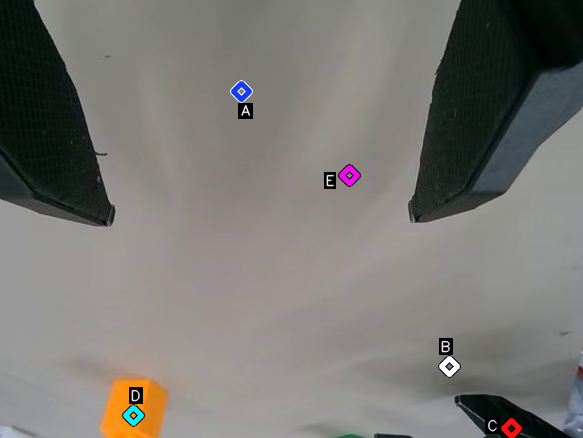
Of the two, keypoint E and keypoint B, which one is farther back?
keypoint B
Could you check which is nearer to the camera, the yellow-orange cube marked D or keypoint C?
keypoint C
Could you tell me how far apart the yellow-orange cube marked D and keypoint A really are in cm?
27.3 centimetres
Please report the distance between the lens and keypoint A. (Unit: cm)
12.9 centimetres
